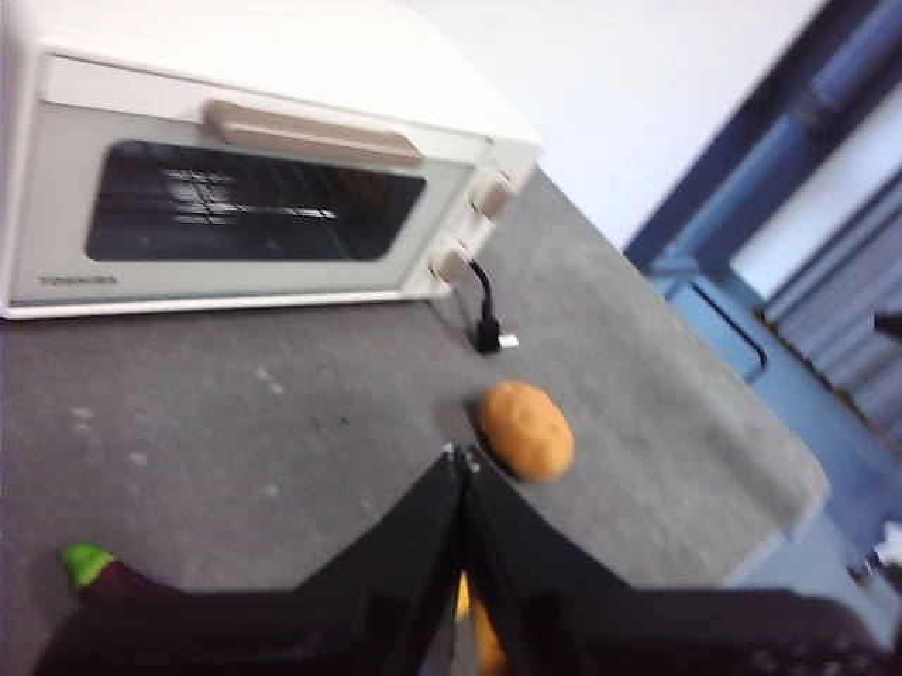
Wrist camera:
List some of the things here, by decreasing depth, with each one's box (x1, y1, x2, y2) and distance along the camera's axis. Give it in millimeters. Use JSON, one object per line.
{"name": "black power plug", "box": [469, 261, 519, 355], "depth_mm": 620}
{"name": "yellow orange object", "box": [479, 380, 575, 480], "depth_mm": 510}
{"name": "white toaster oven", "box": [1, 0, 538, 318], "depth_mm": 350}

